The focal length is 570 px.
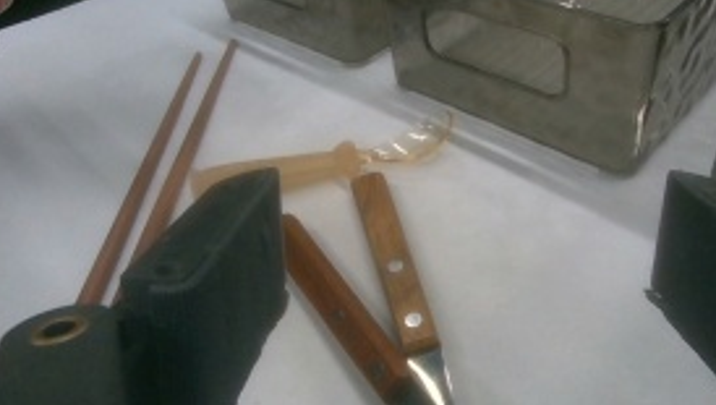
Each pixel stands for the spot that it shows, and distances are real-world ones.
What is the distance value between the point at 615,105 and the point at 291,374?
16.5cm

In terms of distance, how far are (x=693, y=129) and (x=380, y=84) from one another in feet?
0.57

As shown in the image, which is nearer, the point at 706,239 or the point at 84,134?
the point at 706,239

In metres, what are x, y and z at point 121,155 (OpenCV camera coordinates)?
(-0.129, -0.027, 0.326)

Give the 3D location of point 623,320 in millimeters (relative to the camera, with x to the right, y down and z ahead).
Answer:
(95, 42, 197)

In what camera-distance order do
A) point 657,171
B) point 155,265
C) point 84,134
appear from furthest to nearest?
point 84,134 → point 657,171 → point 155,265

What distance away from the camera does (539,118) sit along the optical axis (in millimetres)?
261

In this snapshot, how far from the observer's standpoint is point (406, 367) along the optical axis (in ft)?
0.60

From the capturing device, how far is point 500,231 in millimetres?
238

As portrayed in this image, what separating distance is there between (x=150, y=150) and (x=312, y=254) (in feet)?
0.48

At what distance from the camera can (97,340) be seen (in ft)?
0.22

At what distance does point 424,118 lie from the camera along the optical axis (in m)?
0.30

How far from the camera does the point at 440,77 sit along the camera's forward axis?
0.30 metres

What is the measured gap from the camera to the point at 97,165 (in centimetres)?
32.3

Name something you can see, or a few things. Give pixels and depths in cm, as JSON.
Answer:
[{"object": "wooden-handled knife", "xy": [346, 309], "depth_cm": 20.4}, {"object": "wooden-handled fork", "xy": [393, 267], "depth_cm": 21.9}]

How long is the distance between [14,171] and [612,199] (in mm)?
313

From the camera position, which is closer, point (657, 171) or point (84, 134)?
point (657, 171)

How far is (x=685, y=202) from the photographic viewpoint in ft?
0.27
